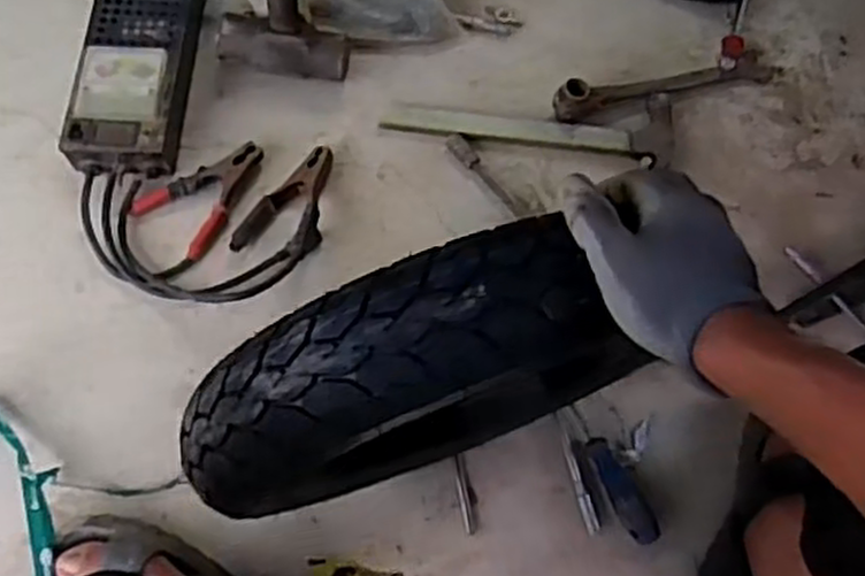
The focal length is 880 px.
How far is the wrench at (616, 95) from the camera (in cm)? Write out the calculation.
Opposite edges: (554, 114), (772, 68)
True span across the line of sight ≈ 25.6 cm
Span in the image = √((772 - 554)² + (114 - 68)²) = 223 px
Depth = focal length · true span / span in the image = 880 · 25.6 / 223 = 101.0 cm
